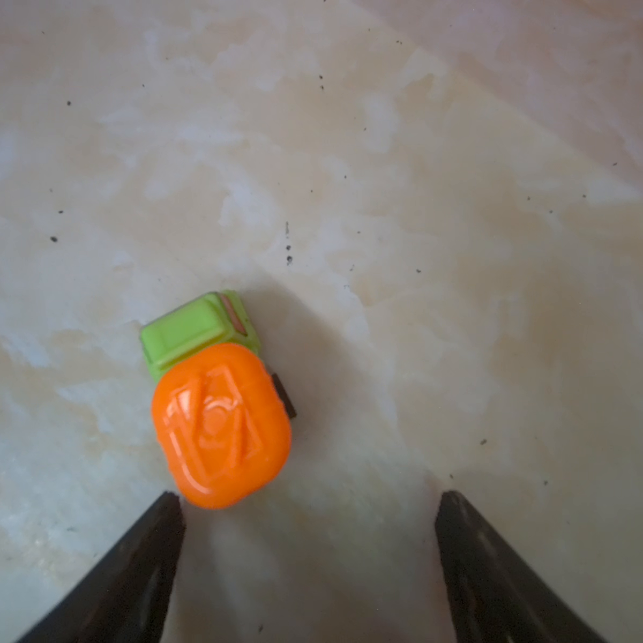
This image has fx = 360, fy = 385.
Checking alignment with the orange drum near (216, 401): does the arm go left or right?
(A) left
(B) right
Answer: A
